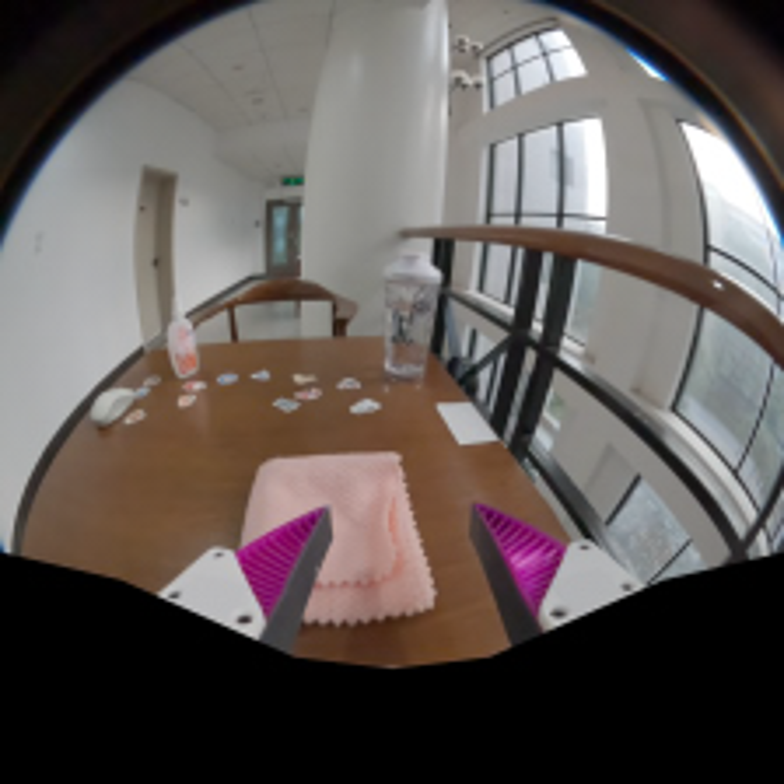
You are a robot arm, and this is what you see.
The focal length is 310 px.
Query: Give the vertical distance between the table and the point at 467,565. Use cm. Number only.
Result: 0.0
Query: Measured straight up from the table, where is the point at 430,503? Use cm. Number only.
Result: 0.0
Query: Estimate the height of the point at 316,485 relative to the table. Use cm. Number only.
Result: 2.8
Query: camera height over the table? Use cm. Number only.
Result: 22.8
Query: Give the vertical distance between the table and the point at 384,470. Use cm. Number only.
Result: 3.4
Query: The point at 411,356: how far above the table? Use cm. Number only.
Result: 5.2
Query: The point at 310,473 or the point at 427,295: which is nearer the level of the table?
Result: point at 310,473
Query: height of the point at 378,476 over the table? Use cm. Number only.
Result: 3.2
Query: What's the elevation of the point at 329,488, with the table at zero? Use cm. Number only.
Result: 2.7
